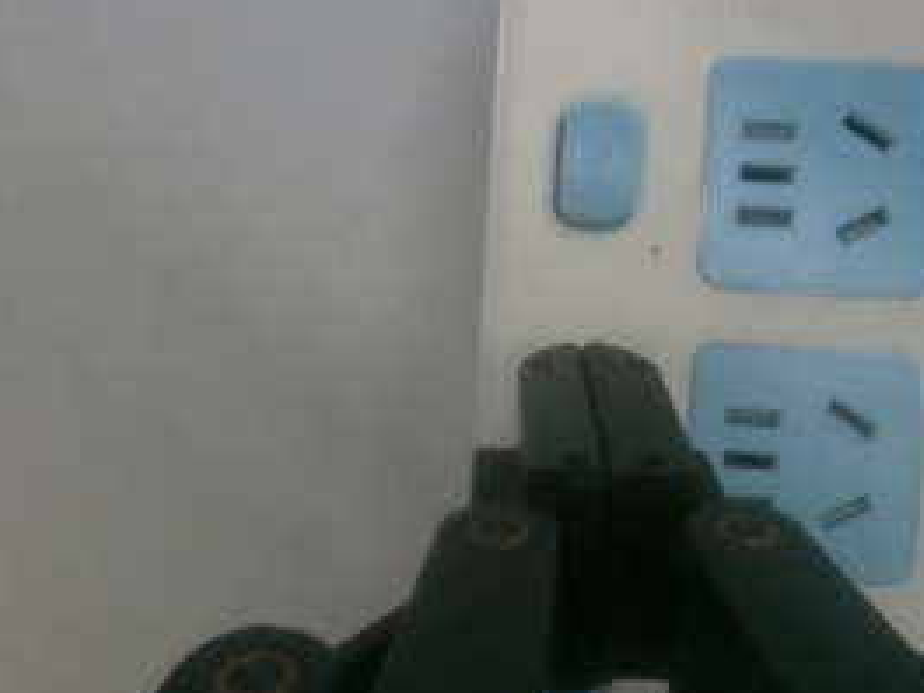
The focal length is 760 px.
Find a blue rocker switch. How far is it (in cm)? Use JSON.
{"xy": [600, 162], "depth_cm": 11.1}
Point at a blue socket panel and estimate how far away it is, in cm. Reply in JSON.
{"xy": [803, 463], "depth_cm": 11.1}
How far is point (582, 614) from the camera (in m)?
0.078
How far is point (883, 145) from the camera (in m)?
0.110
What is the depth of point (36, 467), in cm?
14.8
